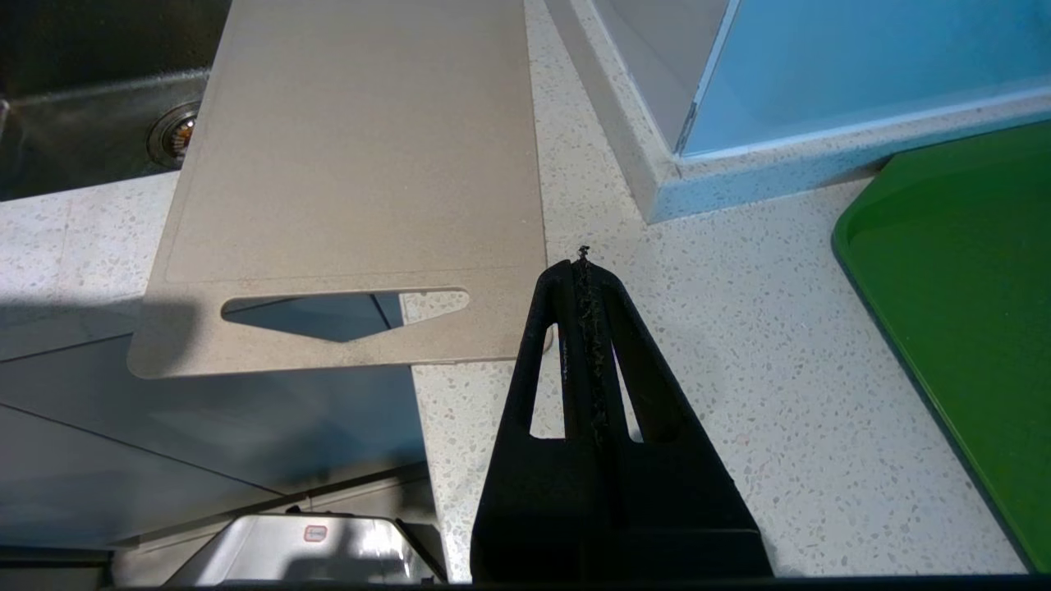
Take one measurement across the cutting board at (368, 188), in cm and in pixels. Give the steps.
Physical span ≈ 25.0 cm
Opposite edges: (176, 188), (539, 188)
Apparent span = 539 - 176 = 363 px
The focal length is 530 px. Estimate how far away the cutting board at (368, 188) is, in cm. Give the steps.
Distance from the camera = focal length * physical span / apparent span = 530 * 25.0 / 363 = 36.5 cm
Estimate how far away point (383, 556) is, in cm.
83.1
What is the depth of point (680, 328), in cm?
32.7
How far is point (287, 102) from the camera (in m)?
0.397
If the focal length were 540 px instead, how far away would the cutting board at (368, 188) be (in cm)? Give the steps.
Distance from the camera = focal length * physical span / apparent span = 540 * 25.0 / 363 = 37.2 cm
